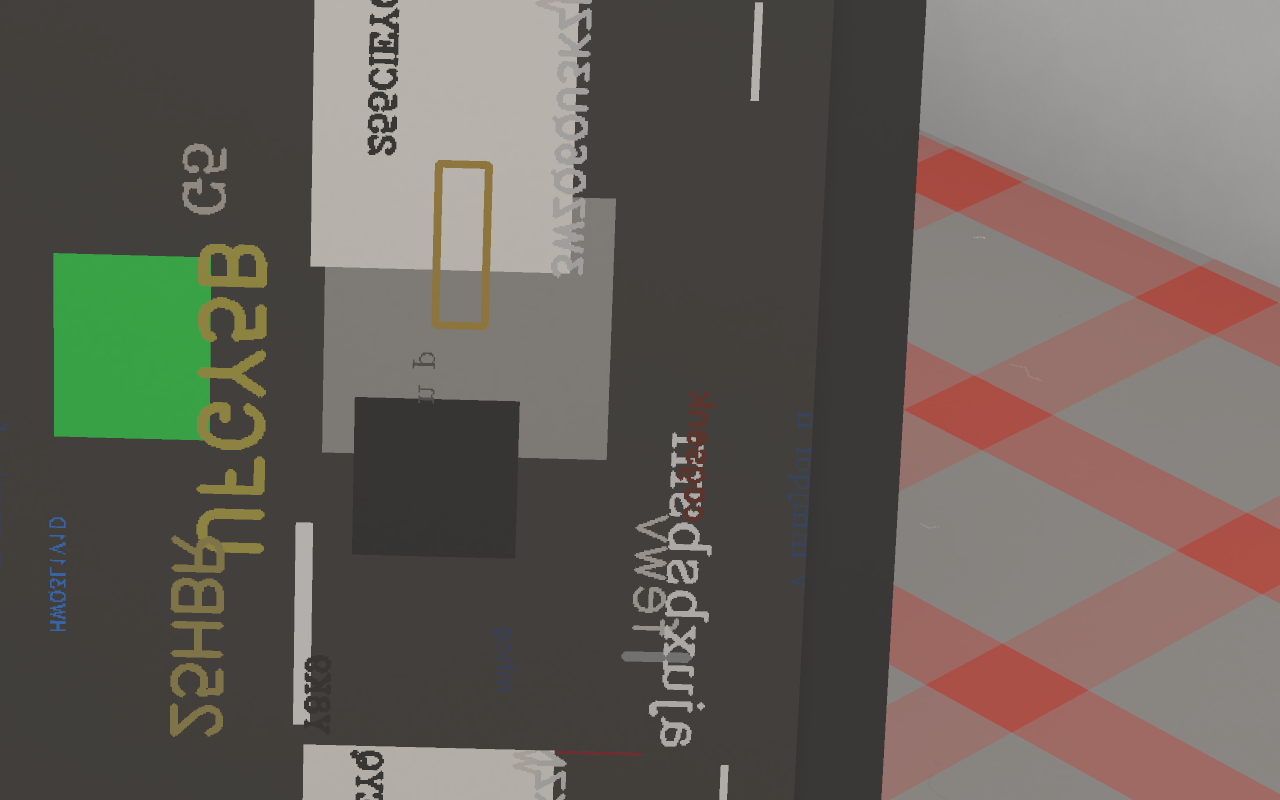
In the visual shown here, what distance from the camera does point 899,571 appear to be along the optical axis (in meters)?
0.71

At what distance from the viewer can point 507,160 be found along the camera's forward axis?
1.676 feet

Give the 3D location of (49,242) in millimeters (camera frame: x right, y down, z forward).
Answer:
(-58, -15, 513)

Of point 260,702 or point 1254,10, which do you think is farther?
point 1254,10

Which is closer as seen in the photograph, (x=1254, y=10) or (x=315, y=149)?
(x=315, y=149)

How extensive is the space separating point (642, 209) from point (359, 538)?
4.5cm

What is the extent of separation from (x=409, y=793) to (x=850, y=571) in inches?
2.00

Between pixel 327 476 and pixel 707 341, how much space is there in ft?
0.13

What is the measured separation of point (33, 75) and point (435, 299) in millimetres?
45

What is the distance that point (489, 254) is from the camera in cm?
51.4

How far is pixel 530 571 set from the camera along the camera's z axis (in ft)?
1.73

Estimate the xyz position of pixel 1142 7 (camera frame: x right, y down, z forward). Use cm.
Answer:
(7.5, -5.9, 78.4)

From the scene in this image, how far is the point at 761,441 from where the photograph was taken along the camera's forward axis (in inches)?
20.53

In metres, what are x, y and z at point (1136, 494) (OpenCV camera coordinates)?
(0.069, 0.013, 0.730)

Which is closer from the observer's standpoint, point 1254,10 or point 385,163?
point 385,163

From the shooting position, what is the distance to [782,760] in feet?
1.75

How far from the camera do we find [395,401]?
1.704 ft

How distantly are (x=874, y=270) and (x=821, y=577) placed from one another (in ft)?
0.11

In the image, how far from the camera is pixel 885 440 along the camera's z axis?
52.2 centimetres

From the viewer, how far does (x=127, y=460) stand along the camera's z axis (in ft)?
1.71
